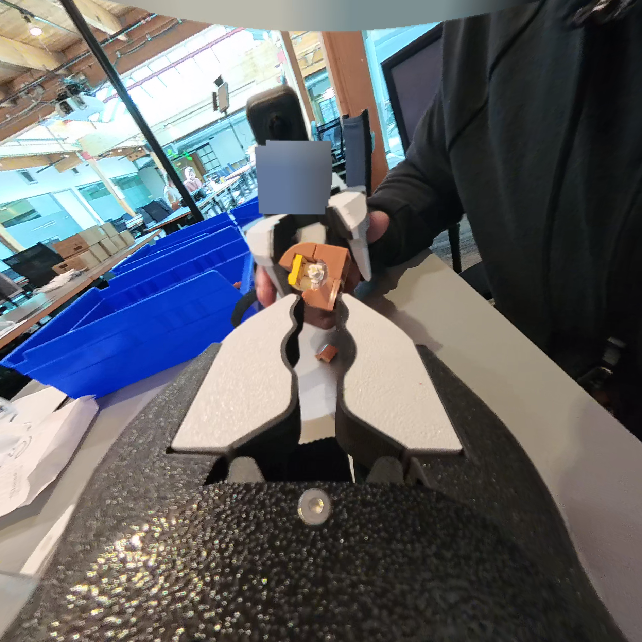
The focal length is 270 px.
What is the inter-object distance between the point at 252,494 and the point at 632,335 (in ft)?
0.742

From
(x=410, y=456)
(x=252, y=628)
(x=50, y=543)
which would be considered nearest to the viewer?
(x=252, y=628)

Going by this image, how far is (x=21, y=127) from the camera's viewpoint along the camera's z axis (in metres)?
4.598

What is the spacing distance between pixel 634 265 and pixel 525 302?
0.094 m

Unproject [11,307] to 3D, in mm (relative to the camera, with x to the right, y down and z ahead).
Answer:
(-2650, -116, 2319)

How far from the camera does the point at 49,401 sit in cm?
41.7

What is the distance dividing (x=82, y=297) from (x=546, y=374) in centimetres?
62.0

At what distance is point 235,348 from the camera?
0.091 metres

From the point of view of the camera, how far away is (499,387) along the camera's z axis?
191mm

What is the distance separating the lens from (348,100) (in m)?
1.405

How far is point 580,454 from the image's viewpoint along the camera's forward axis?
0.147 metres

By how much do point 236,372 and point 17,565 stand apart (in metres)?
0.308

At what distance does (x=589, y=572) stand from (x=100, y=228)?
341.9 cm

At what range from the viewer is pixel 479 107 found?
24.2 cm

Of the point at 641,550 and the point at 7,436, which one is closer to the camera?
the point at 641,550

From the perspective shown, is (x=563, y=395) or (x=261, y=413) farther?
(x=563, y=395)

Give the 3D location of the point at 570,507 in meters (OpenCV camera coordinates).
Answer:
(0.120, 0.090, 0.133)

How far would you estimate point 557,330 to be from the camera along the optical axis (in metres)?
0.214

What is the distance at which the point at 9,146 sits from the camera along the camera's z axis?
4932 millimetres

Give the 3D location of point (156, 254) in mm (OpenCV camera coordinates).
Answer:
(-402, -162, 664)

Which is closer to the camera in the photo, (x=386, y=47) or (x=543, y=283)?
(x=543, y=283)

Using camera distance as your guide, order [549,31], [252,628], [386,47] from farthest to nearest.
1. [386,47]
2. [549,31]
3. [252,628]

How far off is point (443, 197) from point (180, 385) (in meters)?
0.398
